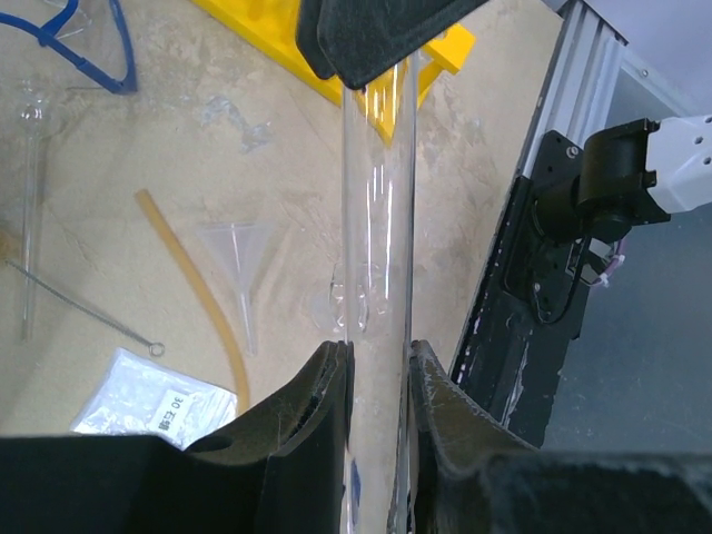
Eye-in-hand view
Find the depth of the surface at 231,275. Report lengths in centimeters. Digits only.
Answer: 38.7
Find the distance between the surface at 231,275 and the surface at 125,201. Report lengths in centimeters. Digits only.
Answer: 9.2
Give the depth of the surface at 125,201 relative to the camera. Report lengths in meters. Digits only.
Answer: 0.370
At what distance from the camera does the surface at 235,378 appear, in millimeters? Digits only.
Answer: 375
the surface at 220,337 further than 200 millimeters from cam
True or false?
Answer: true
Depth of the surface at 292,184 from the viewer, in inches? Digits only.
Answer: 16.4
